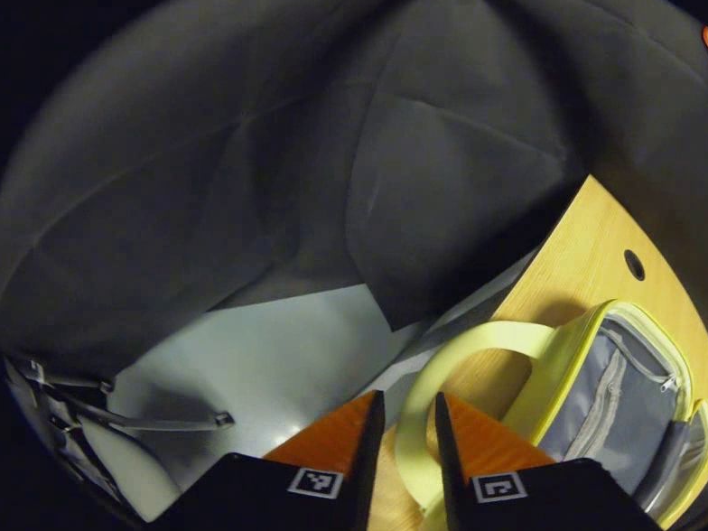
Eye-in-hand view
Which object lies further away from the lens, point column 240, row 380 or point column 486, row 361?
Point column 240, row 380
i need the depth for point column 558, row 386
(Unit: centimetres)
About 12.0 centimetres
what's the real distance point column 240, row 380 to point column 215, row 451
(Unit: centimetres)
About 30.4 centimetres
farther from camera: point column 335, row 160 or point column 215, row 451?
Point column 215, row 451
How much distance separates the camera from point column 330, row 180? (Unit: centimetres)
About 54.6 centimetres
